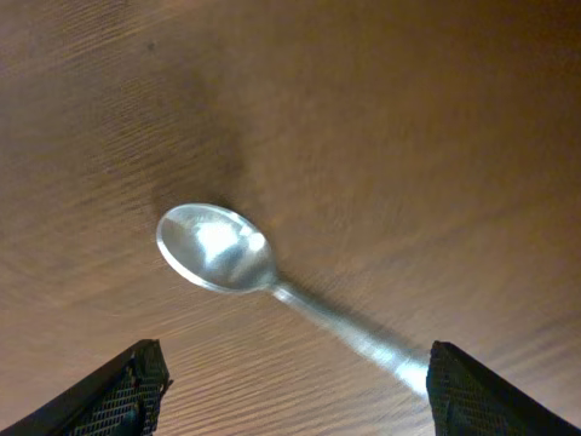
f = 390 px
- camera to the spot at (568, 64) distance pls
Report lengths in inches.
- ~8.9 inches.
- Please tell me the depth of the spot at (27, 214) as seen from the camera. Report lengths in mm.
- ~234 millimetres.
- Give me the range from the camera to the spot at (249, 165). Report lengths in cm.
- ~22.9 centimetres.
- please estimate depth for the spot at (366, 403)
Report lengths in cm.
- ~21.4 centimetres.
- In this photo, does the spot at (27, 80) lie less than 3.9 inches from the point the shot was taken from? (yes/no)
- No.
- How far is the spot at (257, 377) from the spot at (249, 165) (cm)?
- ~12.0 centimetres.
